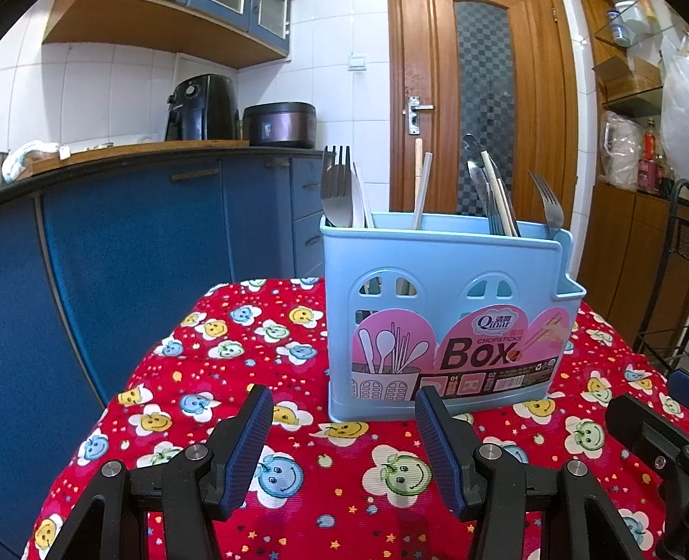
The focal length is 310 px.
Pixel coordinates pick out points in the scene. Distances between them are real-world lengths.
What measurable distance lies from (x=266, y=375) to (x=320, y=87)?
1.422 metres

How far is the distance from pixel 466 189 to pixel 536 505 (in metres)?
1.367

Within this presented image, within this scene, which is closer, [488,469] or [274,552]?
[488,469]

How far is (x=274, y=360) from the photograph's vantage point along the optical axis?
27.6 cm

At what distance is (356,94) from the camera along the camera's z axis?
1.236m

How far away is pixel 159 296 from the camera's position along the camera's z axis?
0.545 metres

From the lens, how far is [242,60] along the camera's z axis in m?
1.175

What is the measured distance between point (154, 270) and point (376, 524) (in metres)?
0.581

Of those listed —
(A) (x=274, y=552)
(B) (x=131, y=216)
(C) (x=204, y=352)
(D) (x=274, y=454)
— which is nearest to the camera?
(A) (x=274, y=552)

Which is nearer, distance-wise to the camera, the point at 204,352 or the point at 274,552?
the point at 274,552

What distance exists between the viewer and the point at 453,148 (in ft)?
3.923

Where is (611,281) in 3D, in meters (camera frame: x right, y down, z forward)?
(0.945, -0.026, 0.790)

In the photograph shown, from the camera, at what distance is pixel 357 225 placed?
0.664ft

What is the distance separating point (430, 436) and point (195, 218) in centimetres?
68.0

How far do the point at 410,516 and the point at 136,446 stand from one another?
18.8 cm

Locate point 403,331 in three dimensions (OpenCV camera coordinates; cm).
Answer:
(3.4, 2.9, 17.3)

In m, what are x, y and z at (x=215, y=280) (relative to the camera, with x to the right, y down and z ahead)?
(-0.321, -0.005, 0.726)

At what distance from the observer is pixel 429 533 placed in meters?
0.117

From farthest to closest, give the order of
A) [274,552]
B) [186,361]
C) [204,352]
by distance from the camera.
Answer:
[204,352]
[186,361]
[274,552]

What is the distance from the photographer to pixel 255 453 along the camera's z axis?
8.6 centimetres

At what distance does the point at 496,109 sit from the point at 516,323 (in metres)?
1.324

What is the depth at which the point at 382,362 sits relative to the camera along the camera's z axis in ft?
0.597

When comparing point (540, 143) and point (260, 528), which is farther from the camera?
point (540, 143)
